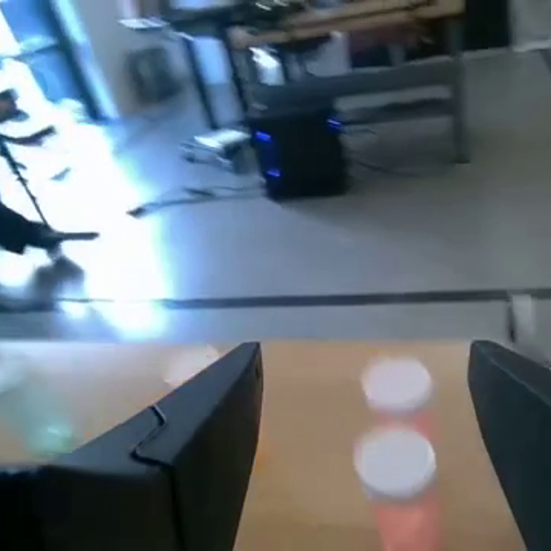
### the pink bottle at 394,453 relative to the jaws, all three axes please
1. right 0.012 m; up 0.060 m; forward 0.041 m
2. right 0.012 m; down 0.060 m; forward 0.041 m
2. right 0.012 m; down 0.060 m; forward 0.041 m

